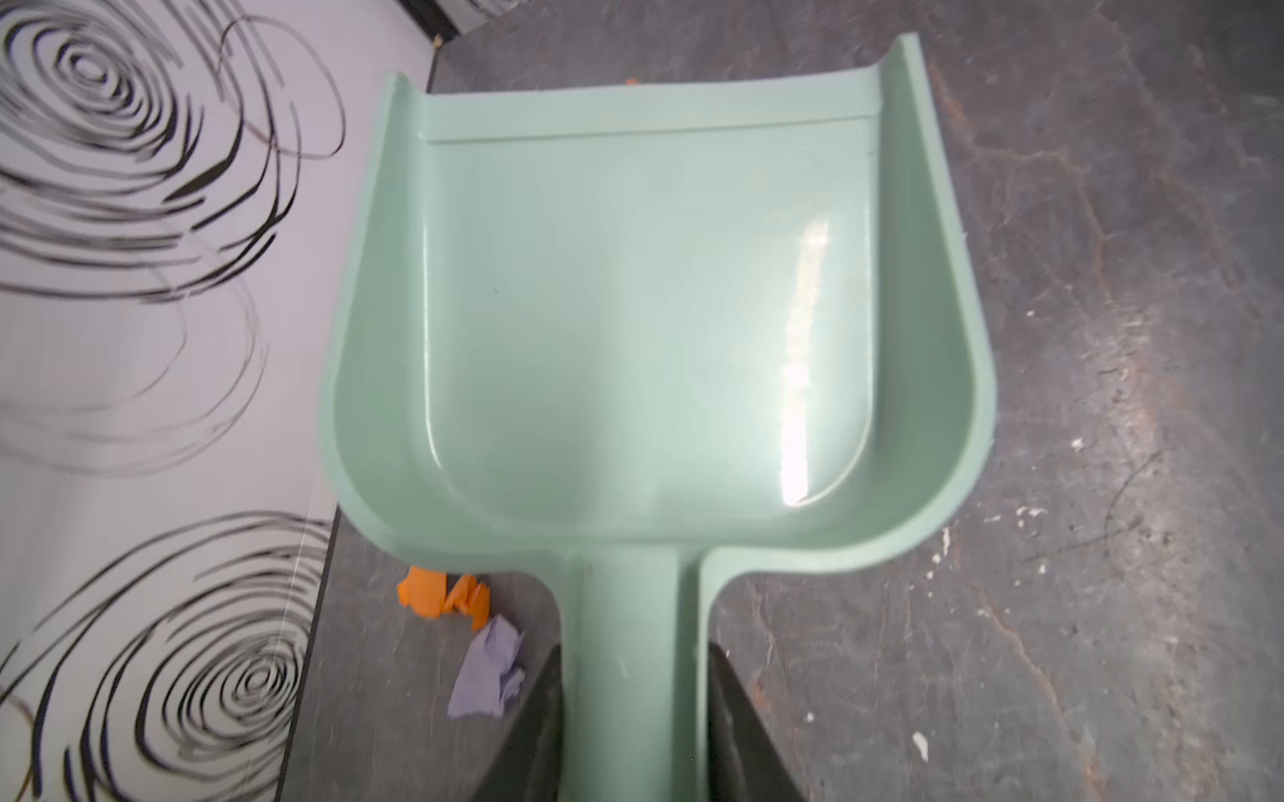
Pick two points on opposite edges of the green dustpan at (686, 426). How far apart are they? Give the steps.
Actual span ≈ 13.1 cm
Edge pixels: (325, 456), (994, 401)
Apparent span = √((994 - 325)² + (456 - 401)²) = 671 px
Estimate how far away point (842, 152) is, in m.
0.124
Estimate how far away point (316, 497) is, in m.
0.491
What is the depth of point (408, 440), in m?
0.116
